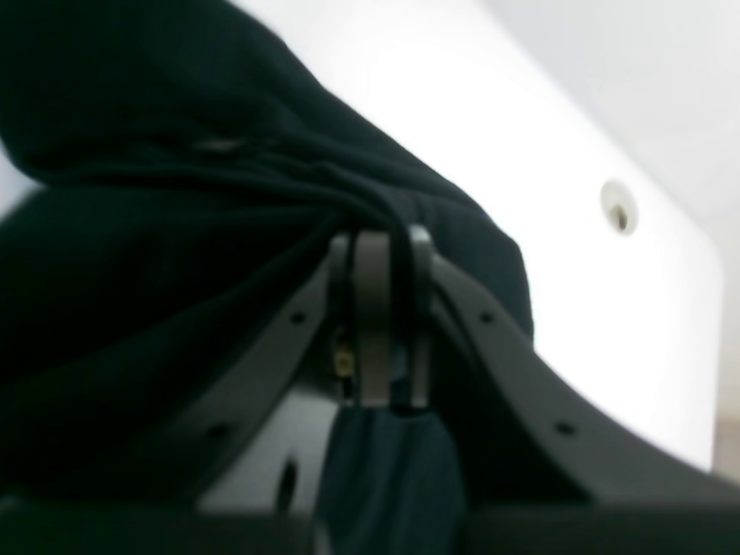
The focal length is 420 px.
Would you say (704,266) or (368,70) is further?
(704,266)

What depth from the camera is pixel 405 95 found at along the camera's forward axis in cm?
36.4

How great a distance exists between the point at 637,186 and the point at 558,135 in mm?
155

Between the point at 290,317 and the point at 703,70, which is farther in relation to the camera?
the point at 703,70

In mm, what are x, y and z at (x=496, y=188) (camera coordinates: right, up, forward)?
(120, 84, 394)

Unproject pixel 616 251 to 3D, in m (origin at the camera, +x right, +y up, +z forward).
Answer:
(0.284, 0.030, 0.470)

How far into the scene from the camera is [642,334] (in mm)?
460

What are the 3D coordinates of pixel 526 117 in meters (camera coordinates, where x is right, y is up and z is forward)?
(0.168, 0.171, 0.442)

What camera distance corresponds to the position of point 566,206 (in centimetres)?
44.2

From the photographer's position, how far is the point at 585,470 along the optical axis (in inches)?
1.94

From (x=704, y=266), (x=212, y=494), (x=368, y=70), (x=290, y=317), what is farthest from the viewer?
(x=704, y=266)

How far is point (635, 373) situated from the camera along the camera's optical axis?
17.31 inches

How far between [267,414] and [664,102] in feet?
2.058

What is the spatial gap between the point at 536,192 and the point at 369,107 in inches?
7.65

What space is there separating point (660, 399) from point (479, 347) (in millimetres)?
504

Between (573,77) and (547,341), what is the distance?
33.2 centimetres

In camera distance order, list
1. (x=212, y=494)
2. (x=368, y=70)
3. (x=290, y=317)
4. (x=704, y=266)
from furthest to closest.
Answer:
(x=704, y=266) → (x=368, y=70) → (x=290, y=317) → (x=212, y=494)

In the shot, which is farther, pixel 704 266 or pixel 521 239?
pixel 704 266

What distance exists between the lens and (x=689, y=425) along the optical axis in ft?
1.543

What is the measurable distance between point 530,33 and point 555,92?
7.2 cm

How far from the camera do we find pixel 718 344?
1.774 feet

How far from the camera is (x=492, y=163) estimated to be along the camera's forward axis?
0.400 metres

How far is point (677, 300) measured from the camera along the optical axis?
20.18 inches
